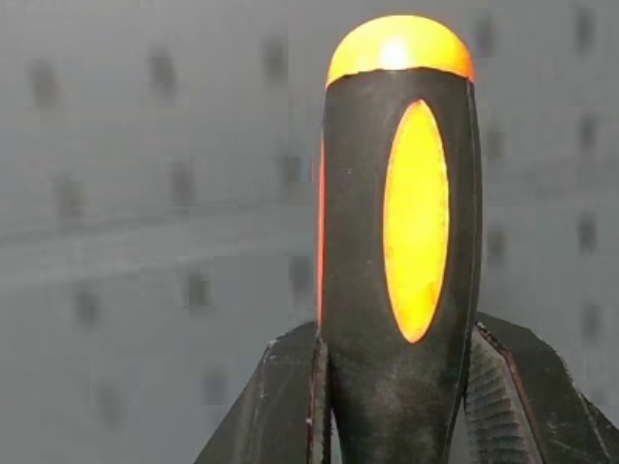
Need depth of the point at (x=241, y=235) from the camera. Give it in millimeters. around 147 millimeters
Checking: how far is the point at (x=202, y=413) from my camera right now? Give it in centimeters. around 15.0 centimeters
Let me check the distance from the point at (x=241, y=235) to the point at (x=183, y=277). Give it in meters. around 0.017 meters
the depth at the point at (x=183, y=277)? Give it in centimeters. around 14.7 centimeters
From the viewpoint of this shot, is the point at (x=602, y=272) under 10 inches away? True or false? true
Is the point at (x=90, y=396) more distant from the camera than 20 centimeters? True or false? false
